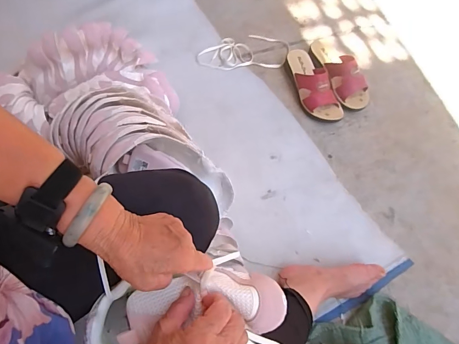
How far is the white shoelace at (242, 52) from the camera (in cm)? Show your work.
Opposite edges: (197, 53), (289, 51)
True size ≈ 25.7 cm
Apparent size = √((289 − 197)² + (53 − 51)²) = 92 px
Focal length ≈ 340 px
Distance = focal length × true size ÷ apparent size = 340 × 25.7 ÷ 92 = 95.0 cm
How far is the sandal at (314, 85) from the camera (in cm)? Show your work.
Opposite edges: (297, 48), (328, 122)
True size ≈ 20.5 cm
Apparent size = √((328 − 297)² + (122 − 48)²) = 80 px
Distance = focal length × true size ÷ apparent size = 340 × 20.5 ÷ 80 = 87.1 cm
